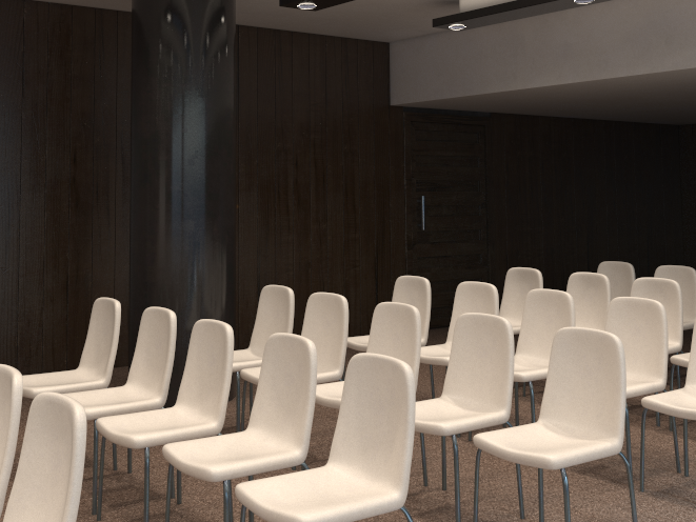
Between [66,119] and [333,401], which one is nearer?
[333,401]

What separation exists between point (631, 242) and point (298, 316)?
552 cm

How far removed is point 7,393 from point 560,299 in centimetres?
362

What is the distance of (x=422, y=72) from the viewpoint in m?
9.57

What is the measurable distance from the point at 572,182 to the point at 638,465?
6.97m

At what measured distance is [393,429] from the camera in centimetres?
346

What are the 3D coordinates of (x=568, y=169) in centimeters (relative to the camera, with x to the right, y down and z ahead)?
(279, -117, 1190)

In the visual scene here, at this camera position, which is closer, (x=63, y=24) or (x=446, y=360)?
(x=446, y=360)

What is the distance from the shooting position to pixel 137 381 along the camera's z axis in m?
5.00

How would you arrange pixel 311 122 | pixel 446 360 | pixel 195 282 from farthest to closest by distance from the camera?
pixel 311 122, pixel 195 282, pixel 446 360

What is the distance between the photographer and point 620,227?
1260 cm

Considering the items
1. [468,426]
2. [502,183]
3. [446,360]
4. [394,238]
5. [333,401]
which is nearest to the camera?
[468,426]

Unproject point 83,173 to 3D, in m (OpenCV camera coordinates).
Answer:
(-2.28, -0.75, 7.84)

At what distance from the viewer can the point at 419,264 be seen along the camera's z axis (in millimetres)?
10423

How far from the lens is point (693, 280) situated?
7.75 meters

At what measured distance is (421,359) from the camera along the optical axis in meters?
6.12

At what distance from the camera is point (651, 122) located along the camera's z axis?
1288 centimetres

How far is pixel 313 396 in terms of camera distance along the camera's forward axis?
385cm

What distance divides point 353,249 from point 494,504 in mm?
5220

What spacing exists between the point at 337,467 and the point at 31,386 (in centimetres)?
221

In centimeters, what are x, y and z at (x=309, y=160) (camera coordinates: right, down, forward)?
(-39, -102, 934)

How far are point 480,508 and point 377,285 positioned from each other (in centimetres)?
540

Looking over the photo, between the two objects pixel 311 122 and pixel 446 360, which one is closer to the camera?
pixel 446 360
